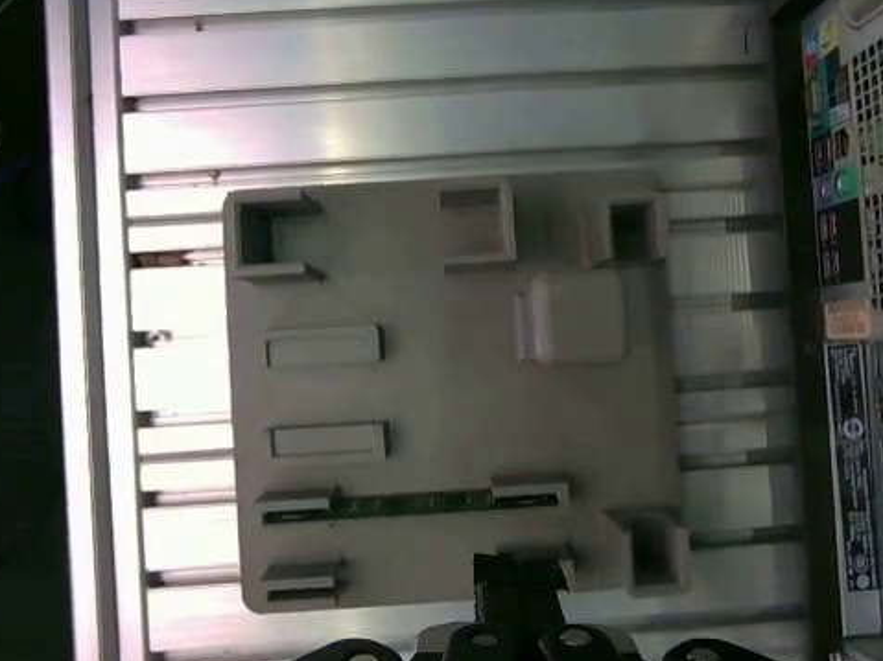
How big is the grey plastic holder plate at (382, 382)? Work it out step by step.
True size ≈ 21.6 cm
Edge pixels: (234, 402), (672, 381)
Apparent size = sqrt((672 - 234)^2 + (402 - 381)^2) = 439 px
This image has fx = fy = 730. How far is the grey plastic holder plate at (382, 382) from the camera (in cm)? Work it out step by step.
Distance = focal length * true size / apparent size = 730 * 21.6 / 439 = 35.9 cm
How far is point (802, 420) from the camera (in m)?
0.354
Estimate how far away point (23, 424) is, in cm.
116.0
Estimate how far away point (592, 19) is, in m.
0.373
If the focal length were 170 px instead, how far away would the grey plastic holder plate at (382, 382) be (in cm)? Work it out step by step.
Distance = focal length * true size / apparent size = 170 * 21.6 / 439 = 8.4 cm
